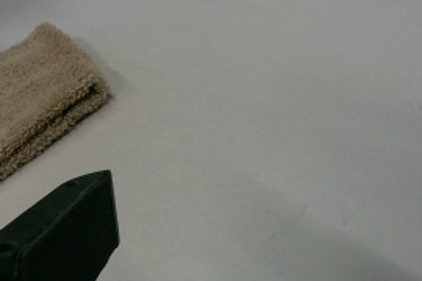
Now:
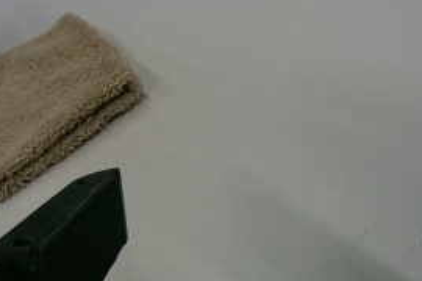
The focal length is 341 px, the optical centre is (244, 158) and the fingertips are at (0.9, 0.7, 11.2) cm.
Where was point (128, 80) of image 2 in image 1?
[93, 81]
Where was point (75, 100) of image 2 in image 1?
[43, 102]
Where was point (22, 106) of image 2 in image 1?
out of view
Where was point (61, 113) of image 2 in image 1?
[30, 114]
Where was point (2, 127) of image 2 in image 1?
out of view
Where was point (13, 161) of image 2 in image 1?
out of view
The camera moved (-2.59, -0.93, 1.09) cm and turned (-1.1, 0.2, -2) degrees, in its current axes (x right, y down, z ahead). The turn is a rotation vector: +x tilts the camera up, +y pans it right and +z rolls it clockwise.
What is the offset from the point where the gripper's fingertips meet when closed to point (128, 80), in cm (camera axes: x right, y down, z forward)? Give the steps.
In image 1: (93, 81)
Lens distortion: small
With the camera's turn undone = (93, 81) rotated by (1.1, -0.2, 2) degrees = (94, 69)
Shift in x = 94 − 128 = -34 px
Pixels from centre = 94 − 244 = -150 px
Depth = (focal length × move right − pixels from centre × move ahead) / shift = (341 × (-2.59) − (-150) × 1.09) / (-34) = (-883.19 − (-163.5)) / (-34) = -719.69 / (-34) = 21.2 cm
Right of the camera = (x − centre x) × depth / focal length = (128 − 244) × 21.2 / 341 = -7.2 cm
Down from the camera = (y − centre y) × depth / focal length = (80 − 158) × 21.2 / 341 = -4.8 cm
Offset = (right, down, depth) − fingertips = (-7.2, -4.8, 21.2) − (0.9, 0.7, 11.2) = (-8.1, -5.5, 10.0) cm
Between the fingers? no
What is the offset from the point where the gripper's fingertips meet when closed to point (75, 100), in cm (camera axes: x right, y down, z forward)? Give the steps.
In image 1: (43, 102)
Lens distortion: small
With the camera's turn undone = (43, 102) rotated by (1.1, -0.2, 2) degrees = (43, 88)
Shift in x = 43 − 75 = -32 px
Pixels from centre = 43 − 244 = -201 px
Depth = (focal length × move right − pixels from centre × move ahead) / shift = (341 × (-2.59) − (-201) × 1.09) / (-32) = (-883.19 − (-219.09)) / (-32) = -664.1 / (-32) = 20.8 cm
Right of the camera = (x − centre x) × depth / focal length = (75 − 244) × 20.8 / 341 = -10.3 cm
Down from the camera = (y − centre y) × depth / focal length = (100 − 158) × 20.8 / 341 = -3.5 cm
Offset = (right, down, depth) − fingertips = (-10.3, -3.5, 20.8) − (0.9, 0.7, 11.2) = (-11.2, -4.2, 9.6) cm
Between the fingers? no
